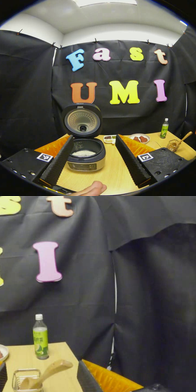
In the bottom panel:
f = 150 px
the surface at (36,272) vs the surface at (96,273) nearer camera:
The surface at (36,272).
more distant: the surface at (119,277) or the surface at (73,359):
The surface at (119,277).
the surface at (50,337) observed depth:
83.9 cm.
